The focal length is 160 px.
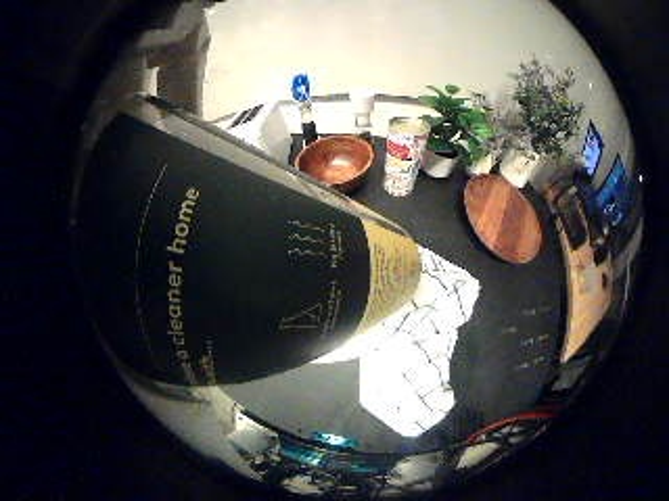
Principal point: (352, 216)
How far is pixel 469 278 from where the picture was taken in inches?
8.61

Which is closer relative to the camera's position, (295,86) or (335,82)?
(295,86)

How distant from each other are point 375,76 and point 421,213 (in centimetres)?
44.2

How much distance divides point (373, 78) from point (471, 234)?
1.735 ft

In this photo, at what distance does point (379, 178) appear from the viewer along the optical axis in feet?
1.384

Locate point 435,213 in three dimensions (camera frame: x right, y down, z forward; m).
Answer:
(0.191, 0.004, 0.349)

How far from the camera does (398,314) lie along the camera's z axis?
0.696ft

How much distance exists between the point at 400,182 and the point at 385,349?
331 millimetres

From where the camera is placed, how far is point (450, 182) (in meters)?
0.396

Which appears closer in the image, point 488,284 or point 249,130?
point 488,284

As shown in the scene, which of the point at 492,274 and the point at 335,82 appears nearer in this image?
the point at 492,274

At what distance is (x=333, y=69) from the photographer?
1.293 feet

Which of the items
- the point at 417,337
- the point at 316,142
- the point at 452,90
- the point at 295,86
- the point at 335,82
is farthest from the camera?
the point at 335,82

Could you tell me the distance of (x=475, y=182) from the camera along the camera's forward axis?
0.343 m

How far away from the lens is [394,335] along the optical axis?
20.0 cm

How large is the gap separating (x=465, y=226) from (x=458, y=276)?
0.161 meters

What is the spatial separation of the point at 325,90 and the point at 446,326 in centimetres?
72.5

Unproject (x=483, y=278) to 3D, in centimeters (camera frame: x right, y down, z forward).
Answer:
(27.2, 14.2, 25.4)

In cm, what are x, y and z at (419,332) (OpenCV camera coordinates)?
(9.9, 19.0, 19.4)

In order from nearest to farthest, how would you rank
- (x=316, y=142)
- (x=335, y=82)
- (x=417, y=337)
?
1. (x=417, y=337)
2. (x=316, y=142)
3. (x=335, y=82)

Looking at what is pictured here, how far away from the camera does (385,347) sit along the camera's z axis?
0.646 ft

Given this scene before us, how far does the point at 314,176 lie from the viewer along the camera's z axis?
15.63 inches

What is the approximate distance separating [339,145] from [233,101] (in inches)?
26.07
